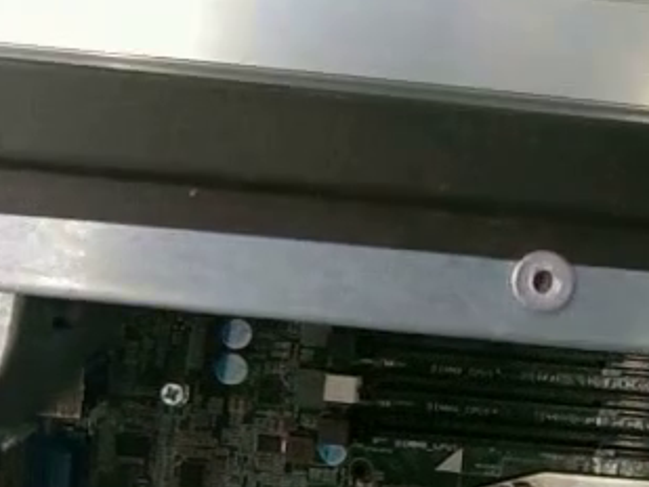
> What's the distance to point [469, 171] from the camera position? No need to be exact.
Close to 67mm.
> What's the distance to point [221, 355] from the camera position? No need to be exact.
Close to 208mm.
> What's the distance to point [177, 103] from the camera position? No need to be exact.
Close to 66mm.
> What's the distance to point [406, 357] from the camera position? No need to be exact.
Close to 214mm.
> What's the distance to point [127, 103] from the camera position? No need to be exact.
Close to 66mm.
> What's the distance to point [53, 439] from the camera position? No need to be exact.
Close to 209mm.
